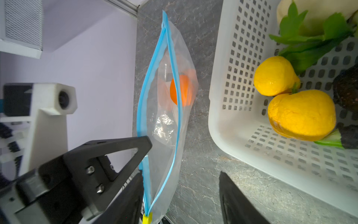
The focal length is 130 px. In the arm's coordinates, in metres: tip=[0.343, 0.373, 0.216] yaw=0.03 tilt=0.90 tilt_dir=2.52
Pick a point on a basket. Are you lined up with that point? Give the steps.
Basket: pixel (228, 120)
Where the gripper would land if lowered vertically: (231, 151)
Error right in the picture ≈ -0.012 m
Error up in the picture ≈ 0.036 m
Picture right, in the arm's axes = (cos(yaw), sin(yaw)) = (cos(0.03), sin(0.03)) = (1.000, 0.030)
Picture up, in the arm's axes = (-sin(yaw), cos(yaw)) = (-0.030, 1.000)
Move = error right × picture right + error up × picture up = -0.012 × (1.000, 0.030) + 0.036 × (-0.030, 1.000) = (-0.013, 0.036) m
Goal = tip + move = (0.343, 0.373) + (-0.013, 0.036) = (0.330, 0.409) m
Length of the move = √((-0.013)² + 0.036²) = 0.038 m
Lined up (within 0.02 m)? 0.038 ≥ 0.02, so no
